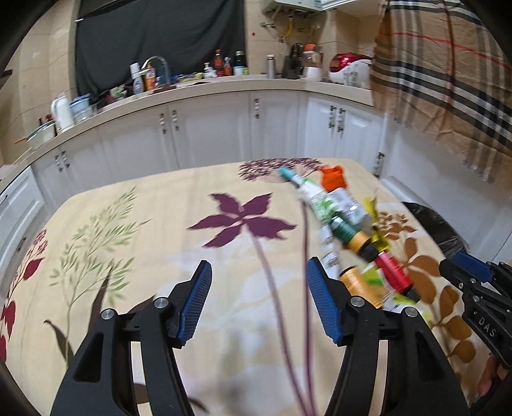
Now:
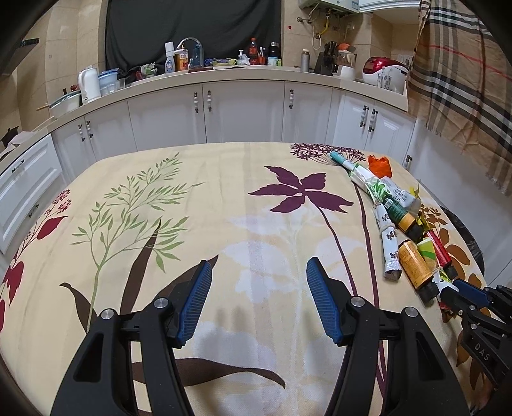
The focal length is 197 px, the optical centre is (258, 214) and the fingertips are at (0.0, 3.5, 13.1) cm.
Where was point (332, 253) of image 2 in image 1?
[261, 288]
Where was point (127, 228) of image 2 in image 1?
[88, 269]
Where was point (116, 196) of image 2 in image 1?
[81, 238]
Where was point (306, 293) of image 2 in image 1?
[228, 331]
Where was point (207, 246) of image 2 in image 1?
[147, 286]
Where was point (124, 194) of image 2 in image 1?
[87, 235]
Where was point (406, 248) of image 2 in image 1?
[348, 277]
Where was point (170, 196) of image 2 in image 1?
[122, 236]
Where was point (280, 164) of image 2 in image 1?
[225, 189]
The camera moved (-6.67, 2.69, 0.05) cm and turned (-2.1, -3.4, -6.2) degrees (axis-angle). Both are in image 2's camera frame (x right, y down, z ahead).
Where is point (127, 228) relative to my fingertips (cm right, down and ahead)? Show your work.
Match in image 1: (88, 269)
Lens distortion: too large to triangulate
Depth by eye ≈ 19.8 cm
Right of the camera ≈ -15.9 cm
Down from the camera ≈ 1.6 cm
Offset = (right, down, depth) - fingertips = (-15.9, 1.6, 19.8) - (0.0, 3.5, 13.1) = (-15.9, -1.9, 6.7) cm
Would the fingertips close on that exact spot? no
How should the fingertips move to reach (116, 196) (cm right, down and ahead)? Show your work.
Match in image 1: (81, 238)
Lens distortion: too large to triangulate
Depth by eye ≈ 24.7 cm
Right of the camera ≈ -22.2 cm
Down from the camera ≈ -2.8 cm
Offset = (right, down, depth) - fingertips = (-22.2, -2.8, 24.7) - (0.0, 3.5, 13.1) = (-22.2, -6.3, 11.6) cm
Would the fingertips close on that exact spot? no
